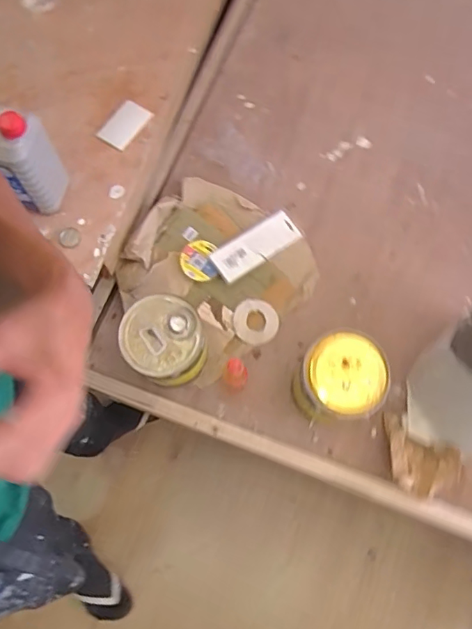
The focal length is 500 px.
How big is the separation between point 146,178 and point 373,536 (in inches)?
42.94

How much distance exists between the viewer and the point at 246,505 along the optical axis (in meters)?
1.405

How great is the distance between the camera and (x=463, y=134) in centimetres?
124.3

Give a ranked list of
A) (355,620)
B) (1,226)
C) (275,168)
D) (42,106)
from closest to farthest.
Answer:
(1,226) → (42,106) → (275,168) → (355,620)

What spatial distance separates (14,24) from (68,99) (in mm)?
209

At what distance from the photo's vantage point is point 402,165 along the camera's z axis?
1224 millimetres

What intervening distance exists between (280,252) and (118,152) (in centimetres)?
40.9

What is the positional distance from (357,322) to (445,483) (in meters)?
0.382

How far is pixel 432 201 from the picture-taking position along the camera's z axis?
47.62 inches

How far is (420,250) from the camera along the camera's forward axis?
118.8 centimetres

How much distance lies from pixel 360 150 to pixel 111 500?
1107mm

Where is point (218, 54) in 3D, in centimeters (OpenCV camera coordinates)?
(-4.3, -62.5, 120.5)

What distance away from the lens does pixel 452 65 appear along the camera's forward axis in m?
1.257

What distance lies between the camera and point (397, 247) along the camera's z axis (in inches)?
47.02

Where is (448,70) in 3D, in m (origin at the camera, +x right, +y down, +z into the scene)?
(0.533, -0.611, 1.256)

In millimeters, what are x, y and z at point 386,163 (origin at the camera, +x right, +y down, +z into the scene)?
(366, -367, 1222)

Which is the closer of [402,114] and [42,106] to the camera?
[42,106]

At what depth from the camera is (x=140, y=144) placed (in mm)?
1029

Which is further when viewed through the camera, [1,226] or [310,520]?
[310,520]

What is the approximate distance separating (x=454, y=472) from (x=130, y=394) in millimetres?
681

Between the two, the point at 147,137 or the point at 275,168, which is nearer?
the point at 147,137

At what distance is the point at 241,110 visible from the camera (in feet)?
4.054

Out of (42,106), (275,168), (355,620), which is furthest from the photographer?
(355,620)
